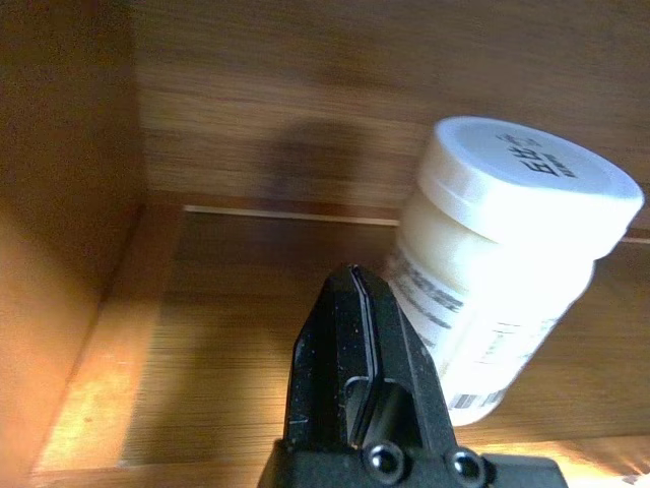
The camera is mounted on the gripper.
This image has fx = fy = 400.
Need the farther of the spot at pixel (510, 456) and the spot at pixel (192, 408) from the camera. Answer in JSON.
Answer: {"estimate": "spot at pixel (192, 408)"}
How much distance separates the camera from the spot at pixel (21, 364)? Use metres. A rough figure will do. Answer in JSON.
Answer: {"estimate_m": 0.11}
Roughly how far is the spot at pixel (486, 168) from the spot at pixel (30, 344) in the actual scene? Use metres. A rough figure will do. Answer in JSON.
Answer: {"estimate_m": 0.14}
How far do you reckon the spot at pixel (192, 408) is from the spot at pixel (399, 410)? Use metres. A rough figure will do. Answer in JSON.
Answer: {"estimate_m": 0.10}
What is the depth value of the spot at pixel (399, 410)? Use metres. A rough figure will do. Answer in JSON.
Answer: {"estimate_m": 0.07}
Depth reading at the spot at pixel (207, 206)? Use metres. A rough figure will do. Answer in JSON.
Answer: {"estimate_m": 0.24}
